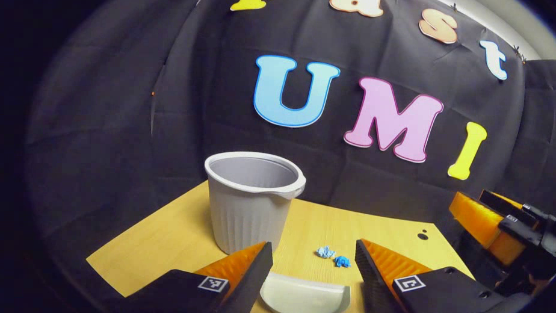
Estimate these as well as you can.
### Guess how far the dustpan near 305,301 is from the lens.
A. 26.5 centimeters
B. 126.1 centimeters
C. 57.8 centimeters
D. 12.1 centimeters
A.

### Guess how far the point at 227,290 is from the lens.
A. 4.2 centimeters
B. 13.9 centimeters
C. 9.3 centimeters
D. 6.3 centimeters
D.

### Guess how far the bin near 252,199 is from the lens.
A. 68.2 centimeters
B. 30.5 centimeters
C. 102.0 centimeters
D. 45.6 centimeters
B.

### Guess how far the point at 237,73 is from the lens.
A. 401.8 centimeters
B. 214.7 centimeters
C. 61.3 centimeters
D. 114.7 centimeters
C.

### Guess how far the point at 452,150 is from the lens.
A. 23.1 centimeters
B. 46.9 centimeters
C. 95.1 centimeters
B.

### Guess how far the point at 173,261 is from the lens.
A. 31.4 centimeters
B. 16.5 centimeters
A.

